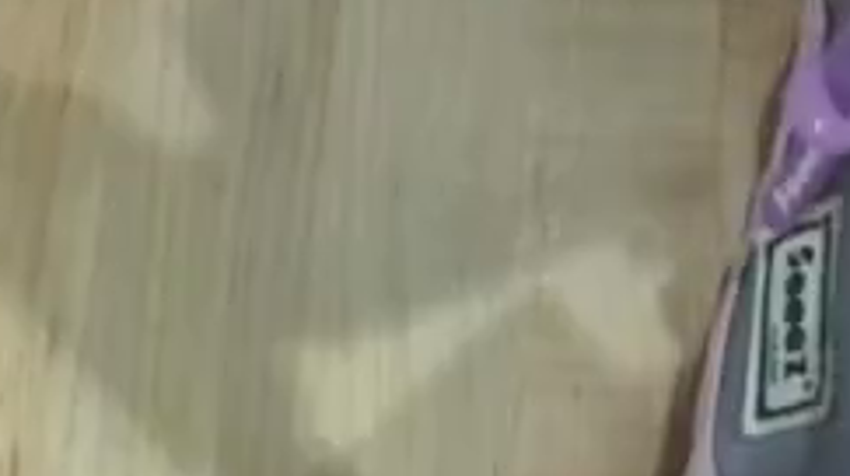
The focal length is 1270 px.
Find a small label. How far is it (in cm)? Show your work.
Pixel: (785, 400)
Edges: (786, 429), (791, 233)
Apparent size = √((791 − 786)² + (429 − 233)²) = 196 px
Physical size ≈ 3.4 cm
Depth = focal length × physical size ÷ apparent size = 1270 × 3.4 ÷ 196 = 22.0 cm
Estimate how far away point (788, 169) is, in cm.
21.9
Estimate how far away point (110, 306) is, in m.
0.274
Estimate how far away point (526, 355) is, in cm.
28.0
